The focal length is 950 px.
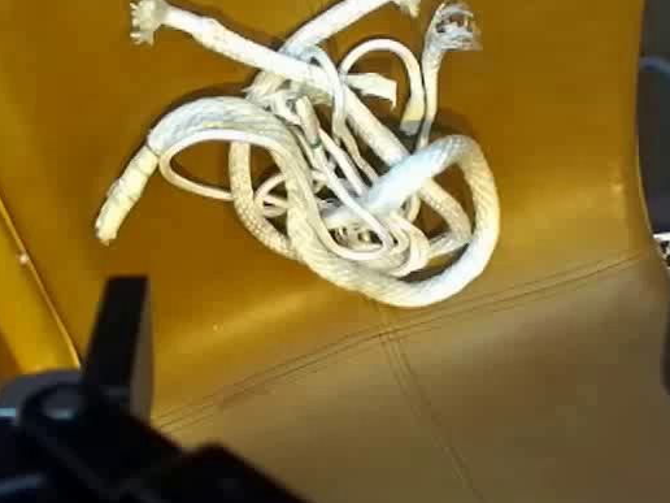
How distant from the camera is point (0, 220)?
558mm

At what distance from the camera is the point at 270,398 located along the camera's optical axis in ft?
2.187

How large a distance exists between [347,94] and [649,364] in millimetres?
273

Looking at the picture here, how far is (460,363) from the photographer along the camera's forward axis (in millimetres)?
677

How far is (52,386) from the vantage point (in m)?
0.116

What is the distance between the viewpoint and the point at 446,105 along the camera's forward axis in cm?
64.3

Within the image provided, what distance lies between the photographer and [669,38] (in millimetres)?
1323

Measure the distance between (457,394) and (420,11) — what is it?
0.257m

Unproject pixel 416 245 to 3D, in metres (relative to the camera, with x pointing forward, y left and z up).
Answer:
(0.673, -0.055, 0.005)

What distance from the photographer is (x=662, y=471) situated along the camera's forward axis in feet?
2.018

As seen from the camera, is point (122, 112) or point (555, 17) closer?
point (122, 112)

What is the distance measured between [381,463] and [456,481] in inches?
1.92

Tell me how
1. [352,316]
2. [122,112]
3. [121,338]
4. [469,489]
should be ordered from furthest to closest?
[352,316] → [469,489] → [122,112] → [121,338]

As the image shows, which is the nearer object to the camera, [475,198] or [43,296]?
[43,296]

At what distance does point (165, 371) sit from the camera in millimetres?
654

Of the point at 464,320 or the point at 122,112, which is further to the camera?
the point at 464,320

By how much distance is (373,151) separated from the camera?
0.641m

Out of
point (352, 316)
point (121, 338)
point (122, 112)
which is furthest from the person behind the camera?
point (352, 316)

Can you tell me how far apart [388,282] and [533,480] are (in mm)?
158

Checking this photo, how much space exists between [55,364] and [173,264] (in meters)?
0.103

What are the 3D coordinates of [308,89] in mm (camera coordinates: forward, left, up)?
(595, 17, 102)

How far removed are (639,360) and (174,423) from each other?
316 mm

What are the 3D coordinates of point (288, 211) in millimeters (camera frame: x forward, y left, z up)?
(633, 31, 27)
